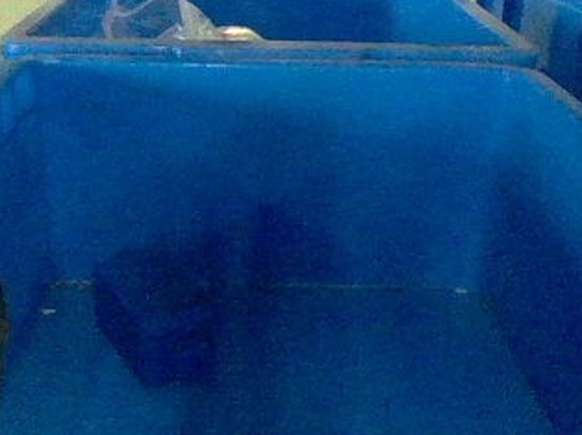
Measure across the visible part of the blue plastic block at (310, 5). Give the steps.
Real size: about 34.6 cm
Edge pixels: (51, 1), (481, 9)
Size in pixels = sqrt((481 - 51)^2 + (9 - 1)^2) = 430 px
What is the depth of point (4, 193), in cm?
40.6
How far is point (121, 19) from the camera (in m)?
0.740
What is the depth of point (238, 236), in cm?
49.5
